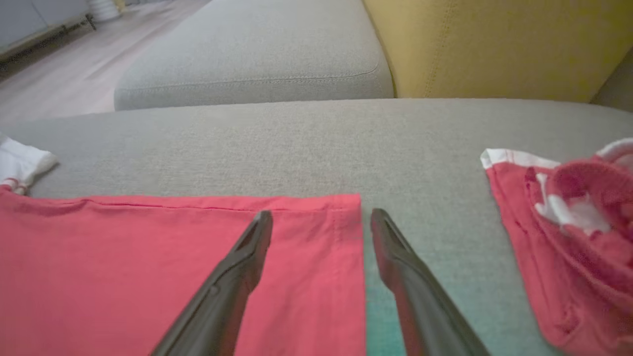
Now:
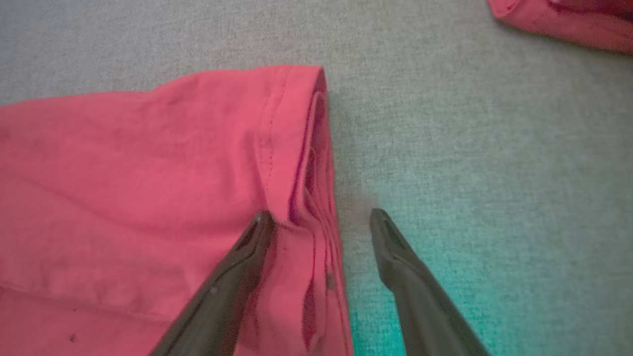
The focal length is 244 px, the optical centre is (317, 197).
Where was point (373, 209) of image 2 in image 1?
moved
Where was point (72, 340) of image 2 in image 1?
out of view
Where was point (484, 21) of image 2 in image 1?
[531, 335]
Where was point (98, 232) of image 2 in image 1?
out of view
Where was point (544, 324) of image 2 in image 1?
out of view
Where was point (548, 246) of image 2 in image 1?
out of view
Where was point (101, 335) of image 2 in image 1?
out of view
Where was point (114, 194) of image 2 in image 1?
out of view
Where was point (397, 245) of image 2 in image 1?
on the gripper
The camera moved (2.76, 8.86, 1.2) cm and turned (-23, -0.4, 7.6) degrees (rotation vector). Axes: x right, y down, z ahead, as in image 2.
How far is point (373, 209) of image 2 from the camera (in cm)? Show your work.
Same point in image 1: it moved, so can't triangulate
Estimated depth: about 9.7 cm
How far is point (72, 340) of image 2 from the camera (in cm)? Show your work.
Same point in image 1: out of view, so can't triangulate
Estimated depth: about 10.0 cm
